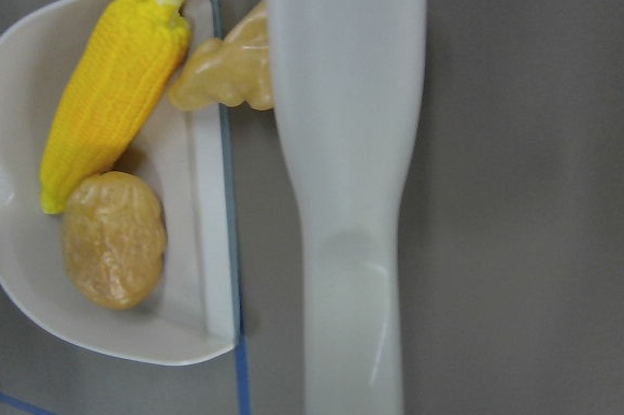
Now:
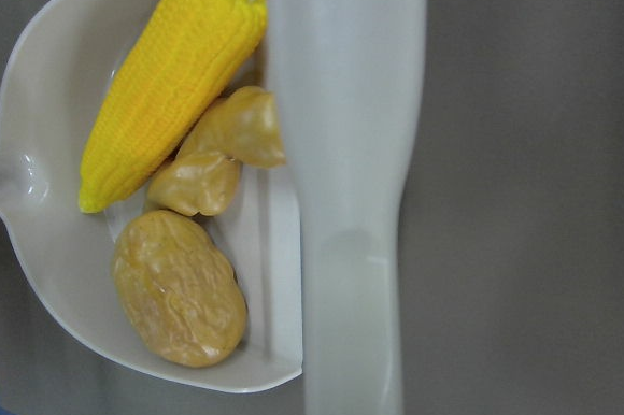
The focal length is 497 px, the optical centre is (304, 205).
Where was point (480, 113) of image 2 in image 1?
hidden
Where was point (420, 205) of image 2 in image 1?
[258, 116]
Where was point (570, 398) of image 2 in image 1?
hidden
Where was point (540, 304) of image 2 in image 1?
hidden
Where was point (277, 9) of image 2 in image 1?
moved
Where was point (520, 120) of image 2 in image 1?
hidden
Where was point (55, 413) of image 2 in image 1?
[9, 375]
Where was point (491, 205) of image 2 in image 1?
hidden
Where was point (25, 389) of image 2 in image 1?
out of view
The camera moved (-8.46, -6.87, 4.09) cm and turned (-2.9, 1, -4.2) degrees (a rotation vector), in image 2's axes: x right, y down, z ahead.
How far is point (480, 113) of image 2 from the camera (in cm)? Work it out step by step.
Match in image 1: hidden, so can't triangulate
Depth by eye ≈ 22.4 cm
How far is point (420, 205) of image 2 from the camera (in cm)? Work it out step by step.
Match in image 1: (258, 116)
Lens distortion: small
Without the rotation = (258, 116) rotated by (2.9, -1, 4.2) degrees = (256, 86)
Parallax in x = 256 − 420 = -164 px
Pixels from centre = 256 − 304 = -48 px
Depth = (focal length × move right − pixels from centre × move ahead) ÷ parallax = (497 × (-8.46) − (-48) × 4.09) ÷ (-164) = (-4204.62 − (-196.32)) ÷ (-164) = -4008.3 ÷ (-164) = 24.4 cm
